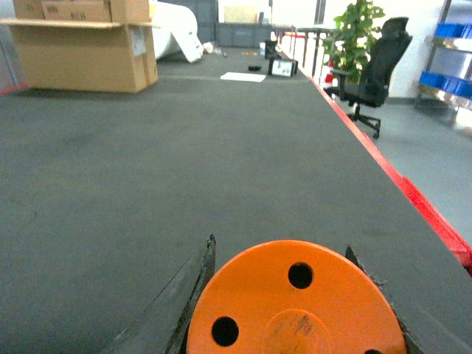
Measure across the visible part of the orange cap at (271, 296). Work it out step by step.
Actual size ≈ 4.1 cm
Edges: (200, 296), (384, 296)
Size in the image = 384 - 200 = 184 px
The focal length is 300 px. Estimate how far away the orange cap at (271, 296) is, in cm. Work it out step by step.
Depth = focal length * actual size / size in the image = 300 * 4.1 / 184 = 6.7 cm
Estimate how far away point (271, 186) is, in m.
0.588
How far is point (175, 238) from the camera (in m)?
0.444
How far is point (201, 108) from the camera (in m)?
1.032
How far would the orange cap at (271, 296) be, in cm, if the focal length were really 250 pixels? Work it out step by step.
Depth = focal length * actual size / size in the image = 250 * 4.1 / 184 = 5.6 cm
